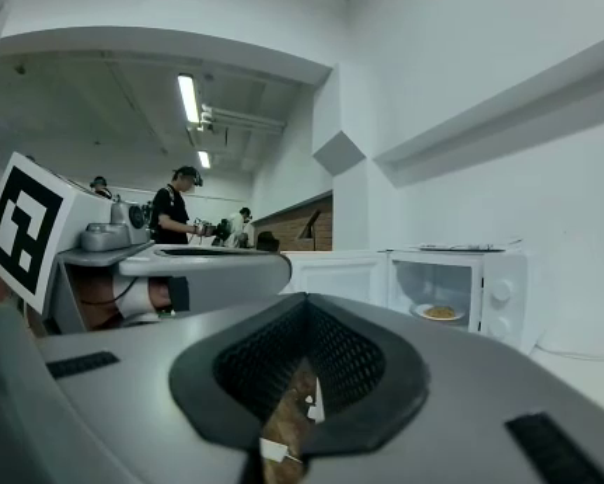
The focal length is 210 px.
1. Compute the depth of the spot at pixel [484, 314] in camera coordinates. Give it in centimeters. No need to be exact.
38
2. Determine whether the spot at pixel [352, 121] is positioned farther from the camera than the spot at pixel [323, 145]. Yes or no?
No.
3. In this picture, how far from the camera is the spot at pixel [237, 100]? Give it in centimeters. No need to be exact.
297
